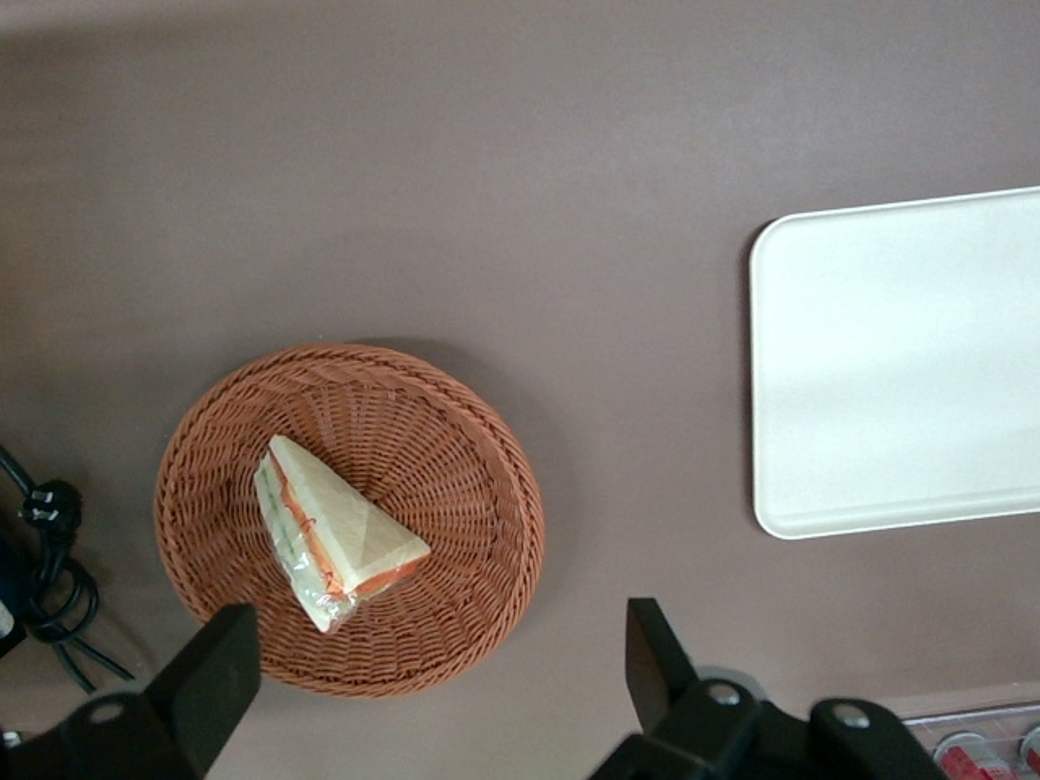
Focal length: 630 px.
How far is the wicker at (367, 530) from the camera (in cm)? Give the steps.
Actual span ≈ 28.9 cm
Edge pixels: (202, 400), (503, 638)
Span in the image = √((503 − 202)² + (638 − 400)²) = 384 px
Depth = focal length × actual span ÷ span in the image = 630 × 28.9 ÷ 384 = 47.4 cm
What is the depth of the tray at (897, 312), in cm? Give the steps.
Actual span ≈ 26.6 cm
Edge pixels: (894, 205), (898, 525)
Span in the image = √((898 − 894)² + (525 − 205)²) = 320 px
Depth = focal length × actual span ÷ span in the image = 630 × 26.6 ÷ 320 = 52.4 cm
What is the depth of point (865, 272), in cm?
48.2
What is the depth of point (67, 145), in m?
0.454
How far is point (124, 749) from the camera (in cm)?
8.7
